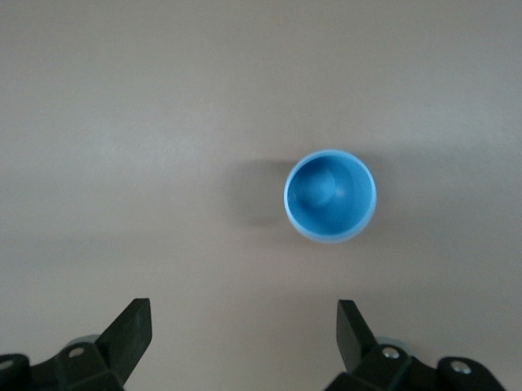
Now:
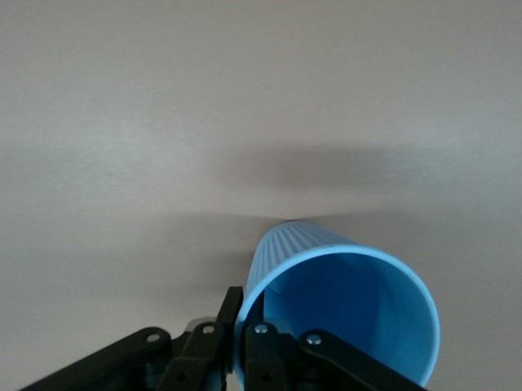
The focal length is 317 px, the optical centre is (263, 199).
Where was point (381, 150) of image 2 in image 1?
[365, 113]
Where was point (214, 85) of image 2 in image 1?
[263, 81]
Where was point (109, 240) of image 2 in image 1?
[206, 177]
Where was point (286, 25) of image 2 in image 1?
[304, 43]
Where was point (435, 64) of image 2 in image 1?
[394, 59]
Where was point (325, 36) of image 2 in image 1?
[327, 47]
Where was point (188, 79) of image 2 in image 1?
[248, 79]
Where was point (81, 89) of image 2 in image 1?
[187, 88]
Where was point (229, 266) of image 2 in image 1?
[277, 189]
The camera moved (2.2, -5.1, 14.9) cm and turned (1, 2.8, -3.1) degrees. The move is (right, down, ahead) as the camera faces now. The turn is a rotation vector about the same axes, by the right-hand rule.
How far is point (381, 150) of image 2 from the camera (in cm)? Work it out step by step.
Same point in image 1: (365, 113)
Lens distortion: small
Corrected for the turn = (365, 113) rotated by (-1, -2.8, 3.1) degrees = (352, 125)
Parallax in x = 352 - 381 = -29 px
Pixels from centre = 352 - 263 = 89 px
Depth = (focal length * move right - pixels from centre * move ahead) / parallax = (317 * 2.2 - 89 * 14.9) / (-29) = (697.4 - 1326.1) / (-29) = -628.7 / (-29) = 21.7 cm
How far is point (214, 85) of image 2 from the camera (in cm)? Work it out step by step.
Same point in image 1: (263, 81)
Lens distortion: small
Corrected for the turn = (263, 81) rotated by (-1, -2.8, 3.1) degrees = (254, 87)
Parallax in x = 254 - 214 = 40 px
Pixels from centre = 254 - 263 = -9 px
Depth = (focal length * move right - pixels from centre * move ahead) / parallax = (317 * 2.2 - (-9) * 14.9) / 40 = (697.4 - (-134.1)) / 40 = 831.5 / 40 = 20.8 cm
